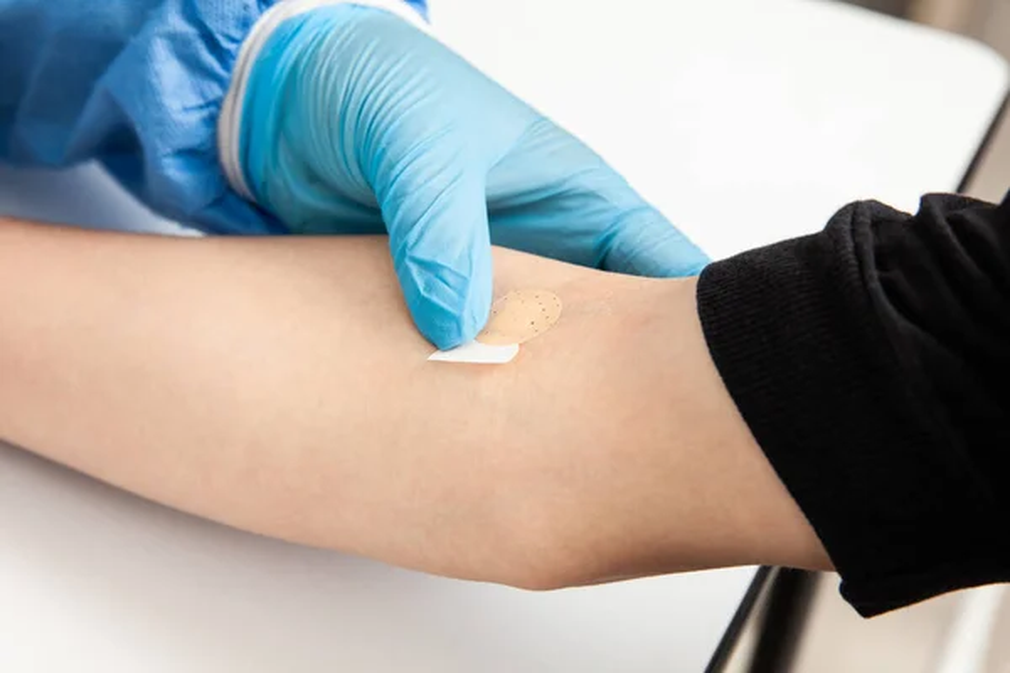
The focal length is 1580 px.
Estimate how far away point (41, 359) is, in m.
0.463
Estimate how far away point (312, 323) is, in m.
0.455
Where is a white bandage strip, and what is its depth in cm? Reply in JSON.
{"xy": [478, 354], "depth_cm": 44.3}
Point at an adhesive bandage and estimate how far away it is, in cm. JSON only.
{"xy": [509, 328], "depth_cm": 45.5}
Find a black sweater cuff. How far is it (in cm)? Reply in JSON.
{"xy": [847, 414], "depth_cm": 37.0}
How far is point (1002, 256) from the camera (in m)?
0.360
